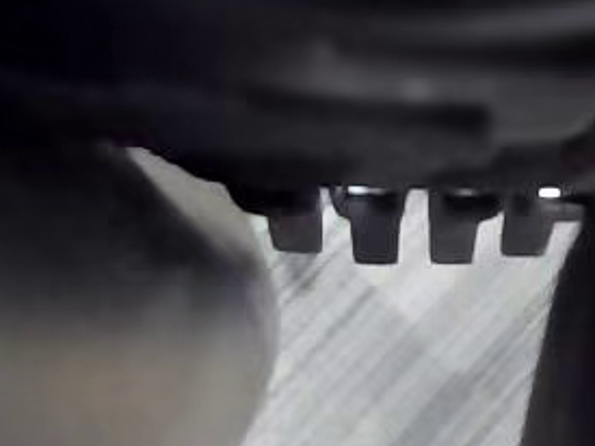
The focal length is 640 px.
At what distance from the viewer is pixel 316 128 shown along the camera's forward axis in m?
0.067

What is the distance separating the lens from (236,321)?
0.114 meters

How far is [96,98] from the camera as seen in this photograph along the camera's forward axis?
0.219ft

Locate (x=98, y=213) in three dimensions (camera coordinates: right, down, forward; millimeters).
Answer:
(-27, -1, 99)

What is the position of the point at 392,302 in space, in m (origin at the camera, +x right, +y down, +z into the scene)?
(0.105, 0.087, 0.699)

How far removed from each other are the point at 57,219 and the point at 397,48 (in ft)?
0.188

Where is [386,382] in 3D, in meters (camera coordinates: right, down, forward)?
(0.096, 0.174, 0.687)

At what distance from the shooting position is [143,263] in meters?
0.103

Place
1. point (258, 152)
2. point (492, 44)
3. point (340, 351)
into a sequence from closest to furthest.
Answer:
1. point (492, 44)
2. point (258, 152)
3. point (340, 351)

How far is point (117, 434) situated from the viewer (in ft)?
0.328

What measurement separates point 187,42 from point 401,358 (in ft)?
2.176

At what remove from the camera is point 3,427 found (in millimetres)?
83

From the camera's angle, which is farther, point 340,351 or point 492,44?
point 340,351

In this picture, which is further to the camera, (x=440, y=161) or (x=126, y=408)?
(x=126, y=408)

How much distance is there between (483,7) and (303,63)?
0.016 m

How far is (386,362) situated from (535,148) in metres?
0.648

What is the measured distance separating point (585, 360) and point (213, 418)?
0.238ft

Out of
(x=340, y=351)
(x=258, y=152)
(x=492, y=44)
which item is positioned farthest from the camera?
(x=340, y=351)

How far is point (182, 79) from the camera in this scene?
6.2 cm

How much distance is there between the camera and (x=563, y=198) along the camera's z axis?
11.0cm

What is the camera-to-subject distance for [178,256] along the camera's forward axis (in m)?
0.108

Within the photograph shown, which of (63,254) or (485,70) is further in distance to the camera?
(63,254)

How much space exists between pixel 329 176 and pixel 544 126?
0.099ft
